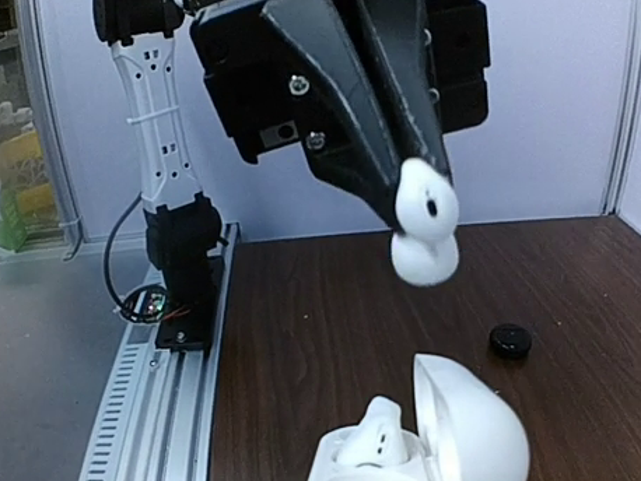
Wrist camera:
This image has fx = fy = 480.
What's the z-distance of the surface at (81, 53) from the camera?
0.643 m
is the surface at (198, 167) closer than 2 m to the camera
(yes/no)
Yes
Which one's further back, the surface at (284, 125) or the surface at (196, 77)?
The surface at (196, 77)
Need to know the nearer one: the surface at (431, 309) or the surface at (393, 62).
The surface at (393, 62)
I need the actual distance from the surface at (284, 125) to the surface at (393, 62), not the on-screen one.
0.067 m
How far do you reckon the surface at (198, 167) is from the surface at (81, 53)?
0.269 m
Find the distance between the surface at (259, 182) and the camera.
0.762 m
